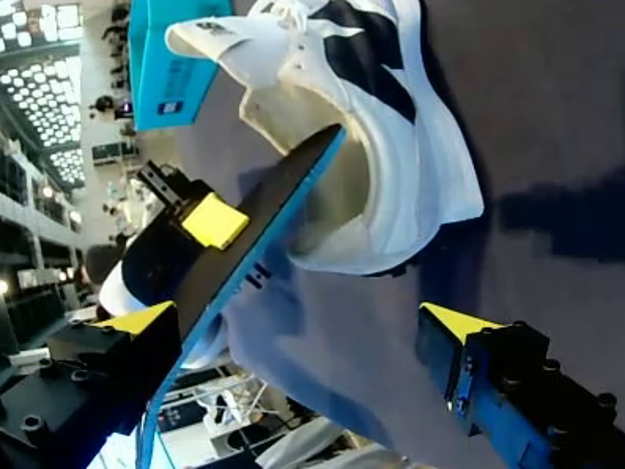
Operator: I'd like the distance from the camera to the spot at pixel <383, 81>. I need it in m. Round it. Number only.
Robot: 0.17
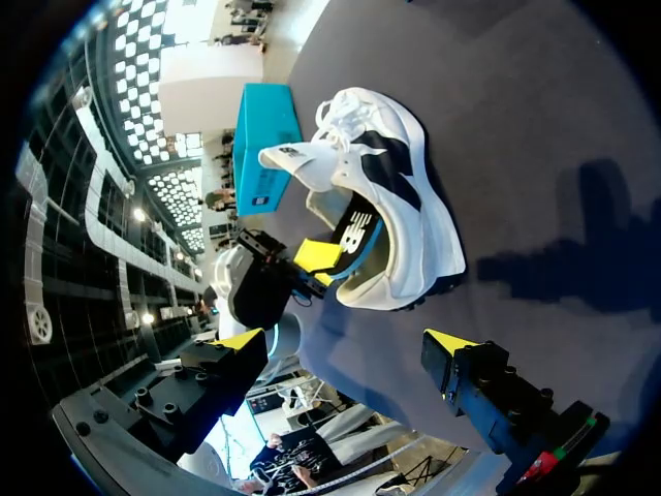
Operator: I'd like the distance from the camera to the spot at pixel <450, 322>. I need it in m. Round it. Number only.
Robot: 0.22
